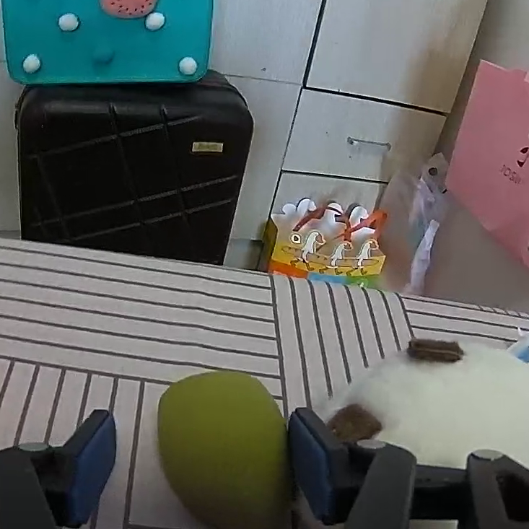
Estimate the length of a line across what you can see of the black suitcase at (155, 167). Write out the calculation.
Physical size ≈ 34.5 cm
Edge pixels: (19, 167), (244, 167)
Size in pixels = 244 - 19 = 225 px
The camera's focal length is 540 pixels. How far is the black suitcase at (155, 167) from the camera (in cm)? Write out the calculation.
Distance = focal length × physical size / size in pixels = 540 × 34.5 / 225 = 82.8 cm
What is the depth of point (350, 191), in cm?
114.3
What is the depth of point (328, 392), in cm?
21.4
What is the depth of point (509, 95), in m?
0.727
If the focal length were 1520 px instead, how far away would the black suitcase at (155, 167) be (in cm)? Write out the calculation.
Distance = focal length × physical size / size in pixels = 1520 × 34.5 / 225 = 233.1 cm
